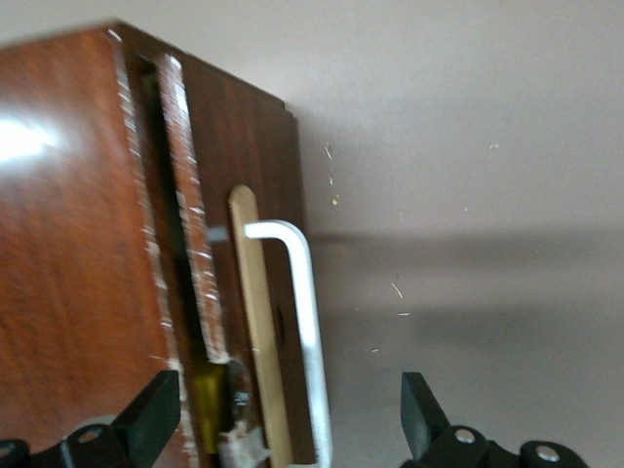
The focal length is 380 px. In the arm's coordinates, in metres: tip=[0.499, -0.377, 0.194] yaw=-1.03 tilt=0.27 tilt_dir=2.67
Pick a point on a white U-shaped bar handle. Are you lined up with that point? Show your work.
White U-shaped bar handle: pixel (285, 231)
Going straight down, the gripper lands at: (315, 332)
Offset right in the picture ≈ -0.015 m
Offset up in the picture ≈ 0.057 m
Picture right, in the arm's axes = (cos(yaw), sin(yaw)) = (cos(-1.03), sin(-1.03)) = (0.515, -0.857)
Picture up, in the arm's axes = (-sin(yaw), cos(yaw)) = (0.857, 0.515)
Move = offset right × picture right + offset up × picture up = -0.015 × (0.515, -0.857) + 0.057 × (0.857, 0.515) = (0.041, 0.042) m
Goal = tip + move = (0.499, -0.377) + (0.041, 0.042) = (0.540, -0.335) m
Length of the move = √(0.041² + 0.042²) = 0.059 m
Lined up (within 0.02 m)? 0.059 ≥ 0.02, so no
